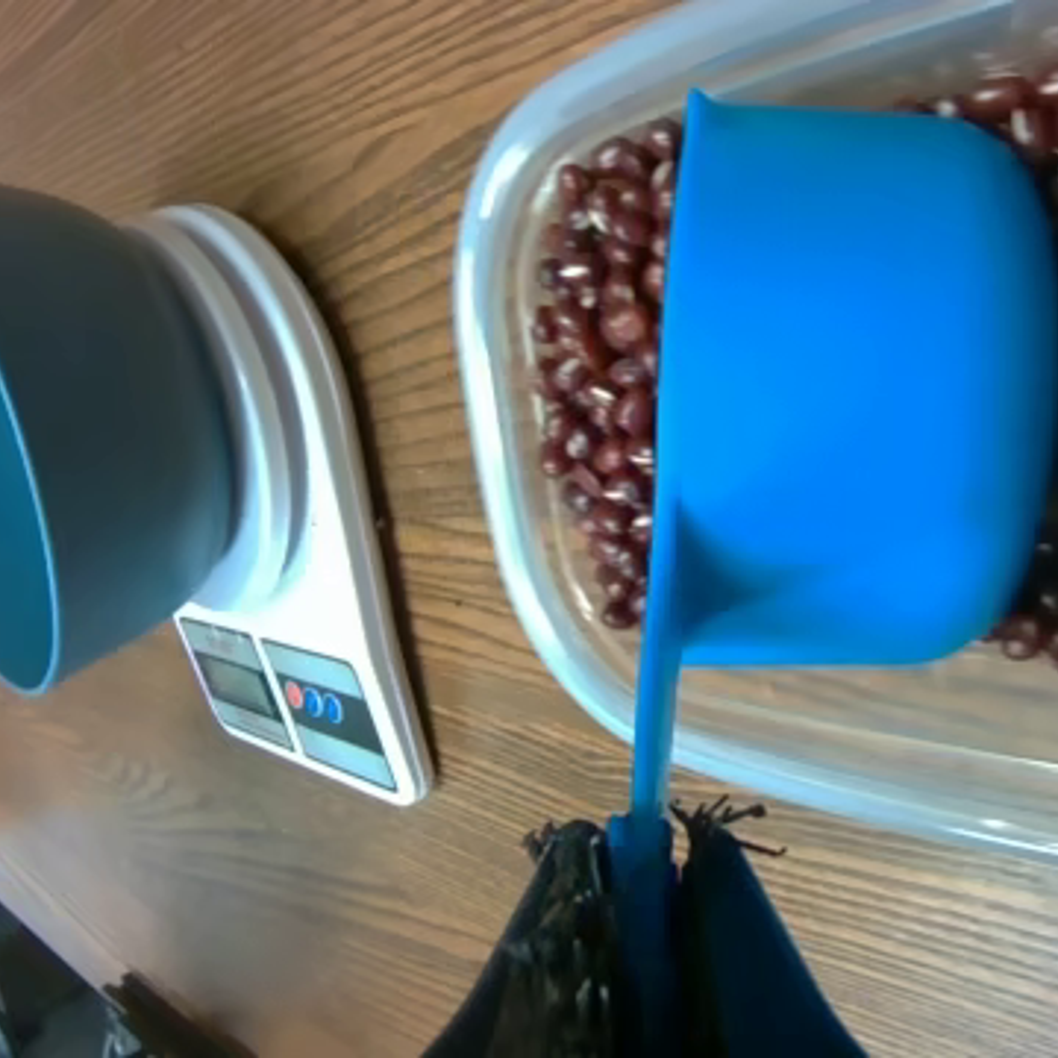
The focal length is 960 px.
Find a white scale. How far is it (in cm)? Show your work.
Pixel: (286, 627)
Edge pixels: (196, 207), (321, 773)
Size in pixels = sqrt((321 - 196)^2 + (773 - 207)^2) = 580 px
Actual size ≈ 21.7 cm
Distance from the camera = focal length * actual size / size in pixels = 960 * 21.7 / 580 = 35.9 cm
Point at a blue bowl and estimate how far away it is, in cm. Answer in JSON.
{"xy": [24, 342], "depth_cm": 24.4}
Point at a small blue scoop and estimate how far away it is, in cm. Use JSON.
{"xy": [862, 318], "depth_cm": 11.5}
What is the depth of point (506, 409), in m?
0.172
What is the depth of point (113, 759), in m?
0.603
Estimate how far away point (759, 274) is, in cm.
11.4
